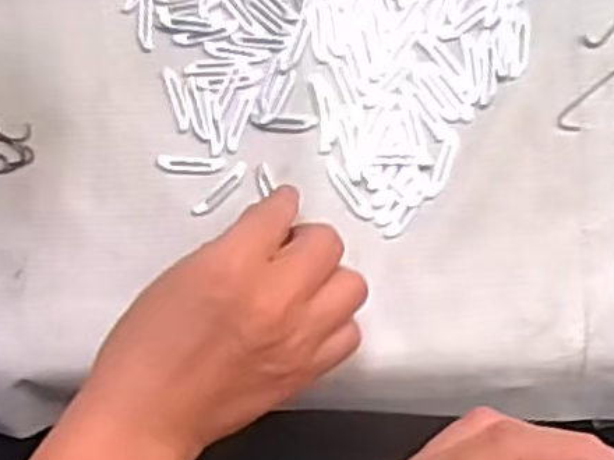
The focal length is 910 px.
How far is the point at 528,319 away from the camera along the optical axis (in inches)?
16.78

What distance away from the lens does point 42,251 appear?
1.512ft

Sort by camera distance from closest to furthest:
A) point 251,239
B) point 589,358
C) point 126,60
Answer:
1. point 251,239
2. point 589,358
3. point 126,60

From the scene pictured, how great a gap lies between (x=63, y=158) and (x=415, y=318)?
197 millimetres

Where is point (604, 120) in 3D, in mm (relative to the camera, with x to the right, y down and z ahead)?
(142, -52, 442)

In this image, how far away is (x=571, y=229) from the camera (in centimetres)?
43.4

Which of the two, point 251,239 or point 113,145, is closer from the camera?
point 251,239

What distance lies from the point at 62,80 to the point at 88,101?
0.018m

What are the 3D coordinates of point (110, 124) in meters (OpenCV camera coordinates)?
(-0.100, -0.053, 0.467)

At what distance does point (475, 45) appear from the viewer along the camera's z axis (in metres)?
0.456

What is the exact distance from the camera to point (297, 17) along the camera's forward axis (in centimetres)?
46.9

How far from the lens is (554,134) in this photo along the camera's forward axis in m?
0.443

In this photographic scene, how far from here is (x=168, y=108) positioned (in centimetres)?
46.8

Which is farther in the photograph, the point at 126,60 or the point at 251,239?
the point at 126,60

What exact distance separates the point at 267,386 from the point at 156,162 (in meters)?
0.147

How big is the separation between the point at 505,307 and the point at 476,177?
0.065 m

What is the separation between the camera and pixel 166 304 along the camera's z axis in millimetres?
355

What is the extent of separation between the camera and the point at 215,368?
0.351 meters

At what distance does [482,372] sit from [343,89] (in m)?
0.155

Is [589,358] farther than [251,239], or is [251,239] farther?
[589,358]

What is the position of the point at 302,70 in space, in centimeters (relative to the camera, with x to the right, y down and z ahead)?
(-0.3, -7.9, 46.4)

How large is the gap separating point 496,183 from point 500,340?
7.6cm

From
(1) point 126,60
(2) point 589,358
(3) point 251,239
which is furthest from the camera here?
(1) point 126,60
